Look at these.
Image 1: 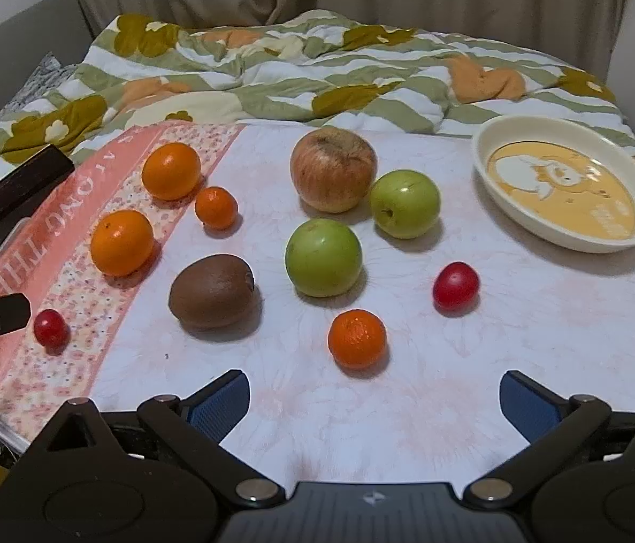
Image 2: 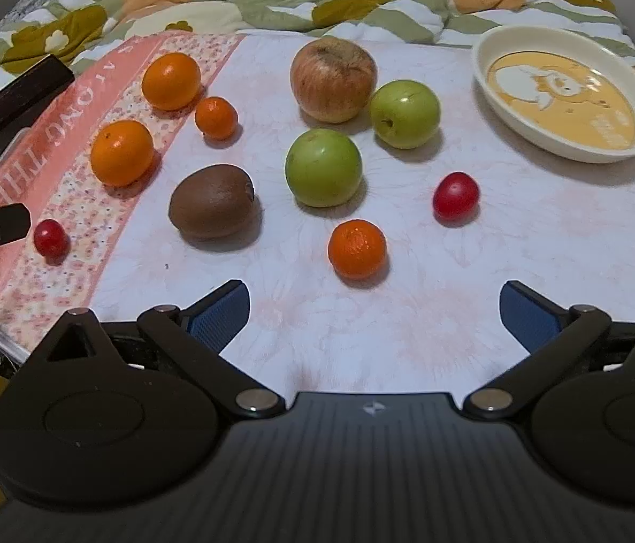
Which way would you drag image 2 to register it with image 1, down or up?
down
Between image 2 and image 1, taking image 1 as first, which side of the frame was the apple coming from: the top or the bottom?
the bottom
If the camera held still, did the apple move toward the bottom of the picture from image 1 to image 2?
no
